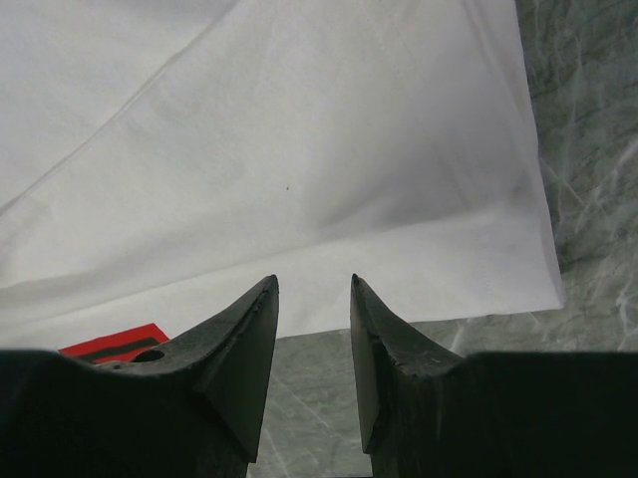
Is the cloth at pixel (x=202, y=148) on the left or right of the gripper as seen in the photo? Left.
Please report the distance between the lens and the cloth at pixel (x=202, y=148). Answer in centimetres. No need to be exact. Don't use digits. Seventeen centimetres.
